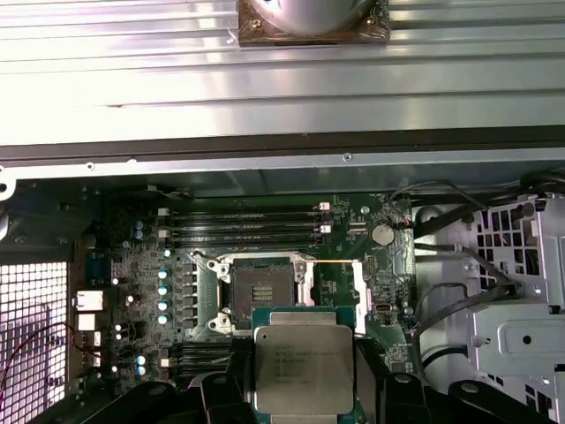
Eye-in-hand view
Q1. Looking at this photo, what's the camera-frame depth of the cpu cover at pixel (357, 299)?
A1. 323 millimetres

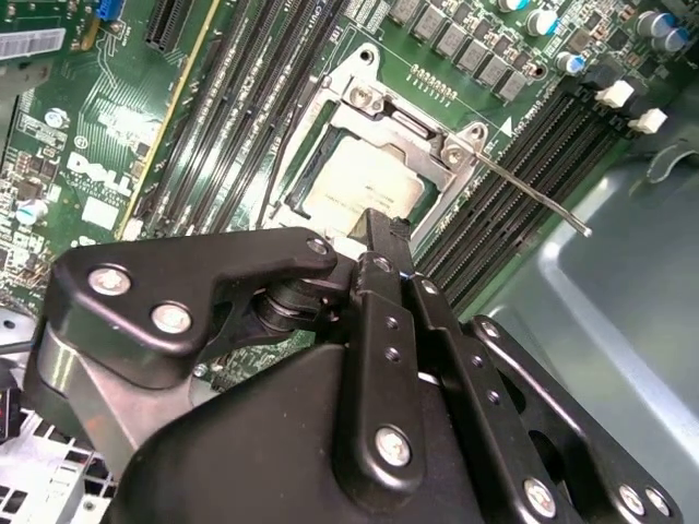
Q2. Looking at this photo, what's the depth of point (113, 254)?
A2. 74 millimetres

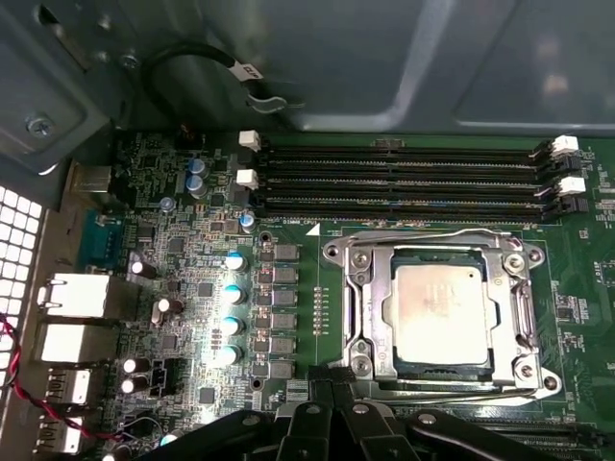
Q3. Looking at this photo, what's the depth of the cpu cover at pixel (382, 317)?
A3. 165 millimetres

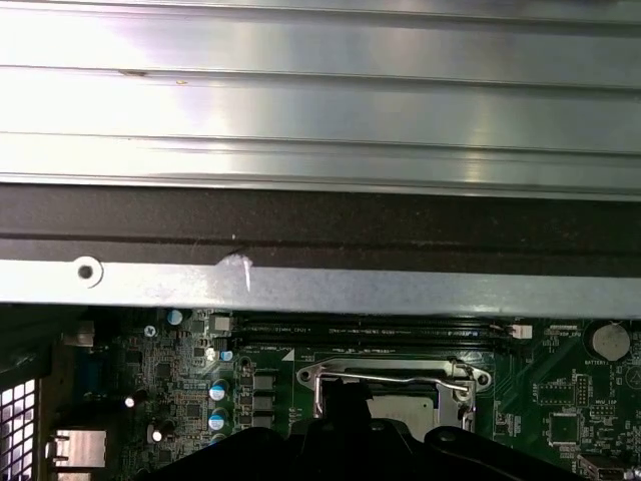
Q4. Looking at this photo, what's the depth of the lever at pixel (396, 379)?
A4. 206 millimetres

